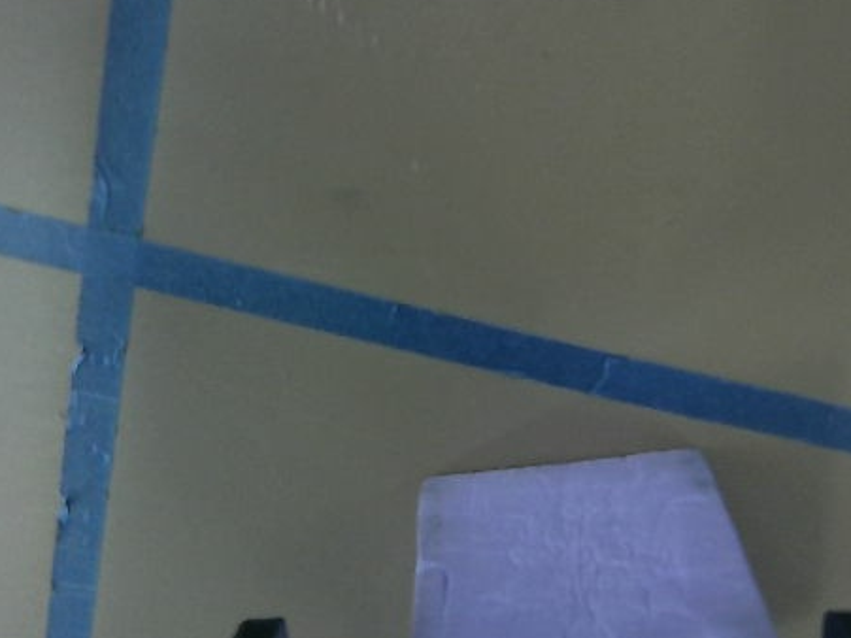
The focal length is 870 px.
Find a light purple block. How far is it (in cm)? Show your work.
Location: (595, 631)
Edges: (416, 611), (765, 611)
Span in the image = 765 − 416 = 349 px
Real span ≈ 5.6 cm
Distance from the camera = focal length × real span ÷ span in the image = 870 × 5.6 ÷ 349 = 14.0 cm
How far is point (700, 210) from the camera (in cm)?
16.4
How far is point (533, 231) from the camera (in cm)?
16.5
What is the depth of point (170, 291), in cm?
16.9
